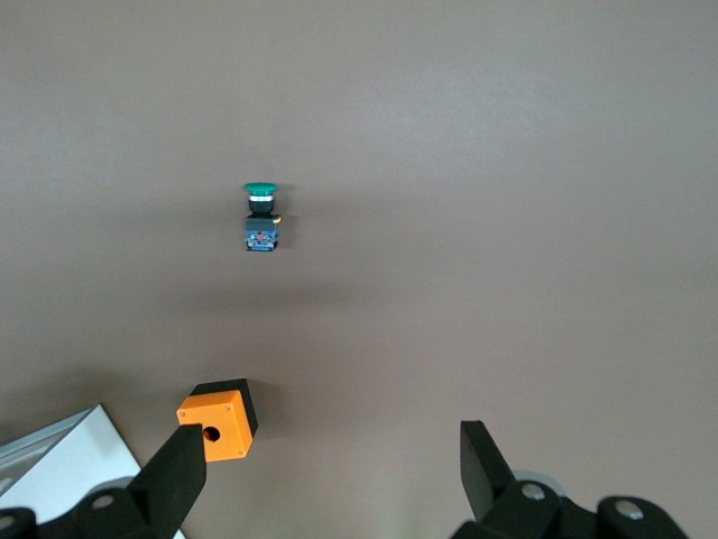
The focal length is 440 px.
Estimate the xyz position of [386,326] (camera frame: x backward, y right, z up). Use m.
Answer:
(-0.561, 0.032, -0.071)

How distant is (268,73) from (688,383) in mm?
659

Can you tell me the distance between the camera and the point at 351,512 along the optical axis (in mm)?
639

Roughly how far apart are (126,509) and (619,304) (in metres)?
0.59

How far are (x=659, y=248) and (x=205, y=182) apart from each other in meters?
0.56

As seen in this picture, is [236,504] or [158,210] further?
[236,504]

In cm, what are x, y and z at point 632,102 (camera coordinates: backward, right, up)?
(-48.4, 30.5, 19.0)

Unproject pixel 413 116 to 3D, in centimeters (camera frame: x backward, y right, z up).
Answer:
(-49.4, 5.9, 17.7)

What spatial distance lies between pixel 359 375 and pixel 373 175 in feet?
0.86

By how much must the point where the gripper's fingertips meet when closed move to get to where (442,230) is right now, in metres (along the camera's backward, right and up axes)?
(-0.363, 0.109, 0.109)

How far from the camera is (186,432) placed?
142 millimetres

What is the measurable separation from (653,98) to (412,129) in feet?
0.89

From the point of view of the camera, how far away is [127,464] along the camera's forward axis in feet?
1.96

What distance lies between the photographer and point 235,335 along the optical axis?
569 mm

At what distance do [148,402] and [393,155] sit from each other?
18.39 inches

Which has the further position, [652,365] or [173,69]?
[652,365]

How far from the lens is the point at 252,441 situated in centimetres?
61.0

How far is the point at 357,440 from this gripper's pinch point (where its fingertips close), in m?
0.48

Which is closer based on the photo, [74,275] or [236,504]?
[74,275]

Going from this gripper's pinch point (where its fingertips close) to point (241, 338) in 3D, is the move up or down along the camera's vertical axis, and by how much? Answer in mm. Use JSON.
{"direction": "down", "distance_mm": 29}

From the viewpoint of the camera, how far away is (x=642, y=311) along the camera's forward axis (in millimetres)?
547

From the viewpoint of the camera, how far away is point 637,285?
53.9 centimetres

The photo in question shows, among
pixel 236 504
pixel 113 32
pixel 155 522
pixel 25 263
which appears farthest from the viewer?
pixel 236 504

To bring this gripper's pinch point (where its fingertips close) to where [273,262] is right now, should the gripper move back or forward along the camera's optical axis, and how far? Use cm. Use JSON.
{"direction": "forward", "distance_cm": 37.9}

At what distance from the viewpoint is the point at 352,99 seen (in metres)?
0.49

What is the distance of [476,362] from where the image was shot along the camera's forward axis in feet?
1.87

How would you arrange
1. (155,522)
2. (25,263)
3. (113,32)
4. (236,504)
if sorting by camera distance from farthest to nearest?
(236,504) → (25,263) → (113,32) → (155,522)
